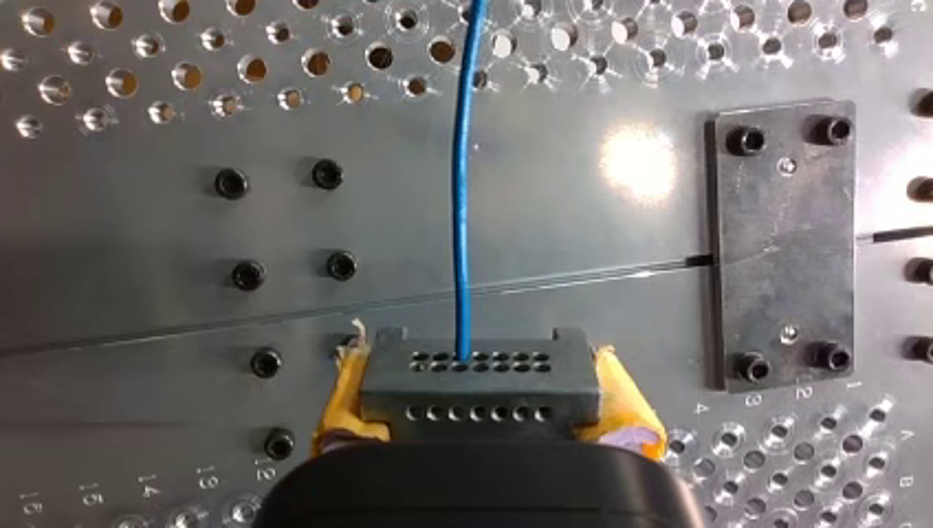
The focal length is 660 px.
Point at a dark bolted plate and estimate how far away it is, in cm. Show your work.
Position in the image: (780, 240)
Edge pixels: (781, 104), (781, 386)
Size in pixels = 386 - 104 = 282 px
True size ≈ 10.0 cm
Depth = focal length × true size / size in pixels = 660 × 10.0 / 282 = 23.4 cm
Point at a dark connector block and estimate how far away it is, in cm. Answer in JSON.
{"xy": [474, 381], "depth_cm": 11.4}
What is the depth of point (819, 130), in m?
0.225
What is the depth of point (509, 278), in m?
0.231
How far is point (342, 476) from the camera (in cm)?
7.9
